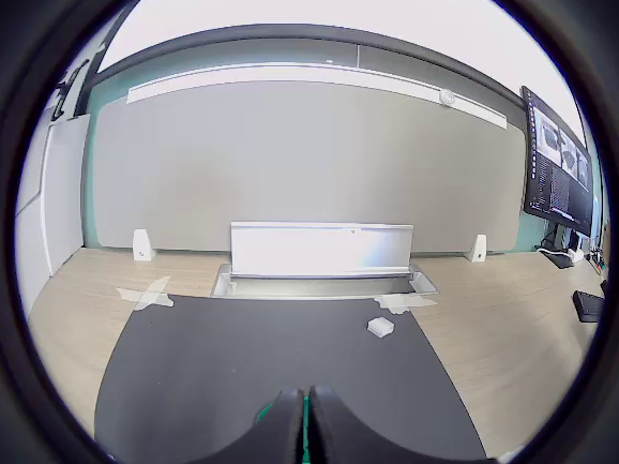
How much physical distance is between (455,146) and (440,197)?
10.7cm

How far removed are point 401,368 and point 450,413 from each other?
0.10 m

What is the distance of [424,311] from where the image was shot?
15.50 inches

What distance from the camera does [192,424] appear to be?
0.18 m

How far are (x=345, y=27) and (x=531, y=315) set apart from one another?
0.60m

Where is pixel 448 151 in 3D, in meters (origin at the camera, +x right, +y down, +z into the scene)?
(0.252, -0.148, 0.481)

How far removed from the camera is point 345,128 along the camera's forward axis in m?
0.46

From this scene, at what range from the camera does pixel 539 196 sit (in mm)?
505

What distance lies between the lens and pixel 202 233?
49.9 centimetres

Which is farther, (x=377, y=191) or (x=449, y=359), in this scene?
(x=377, y=191)

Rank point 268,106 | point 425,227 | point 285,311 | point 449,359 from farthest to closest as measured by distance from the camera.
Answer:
point 425,227, point 268,106, point 285,311, point 449,359

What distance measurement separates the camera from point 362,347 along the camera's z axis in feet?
1.06

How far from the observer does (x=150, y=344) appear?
0.28m

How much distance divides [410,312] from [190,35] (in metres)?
0.59

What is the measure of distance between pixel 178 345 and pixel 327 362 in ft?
0.56

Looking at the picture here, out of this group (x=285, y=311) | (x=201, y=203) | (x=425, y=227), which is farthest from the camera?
(x=425, y=227)

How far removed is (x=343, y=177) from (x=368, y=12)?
0.34 m

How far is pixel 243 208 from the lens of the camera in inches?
19.29

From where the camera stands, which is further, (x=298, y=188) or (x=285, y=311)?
(x=298, y=188)

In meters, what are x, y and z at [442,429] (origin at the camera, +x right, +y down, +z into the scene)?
(0.123, 0.184, 0.183)

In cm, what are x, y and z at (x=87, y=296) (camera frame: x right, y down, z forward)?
(-38.1, 10.6, 33.5)

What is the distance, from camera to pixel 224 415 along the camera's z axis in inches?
8.21
